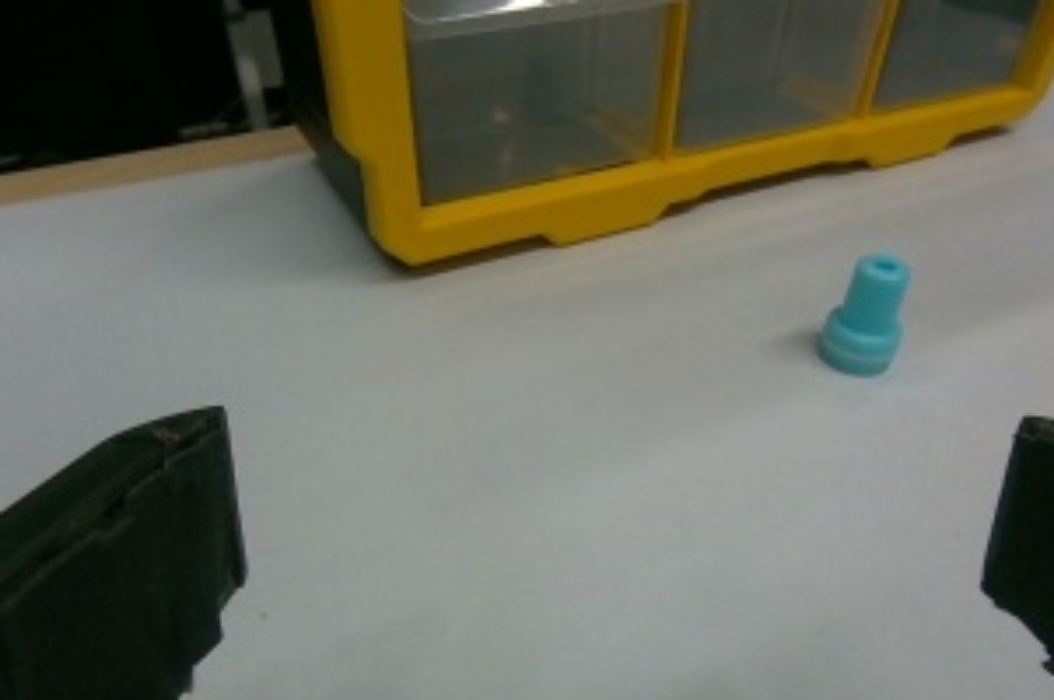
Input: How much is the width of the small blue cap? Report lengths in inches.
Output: 0.9
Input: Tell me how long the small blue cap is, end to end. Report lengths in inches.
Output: 1.6
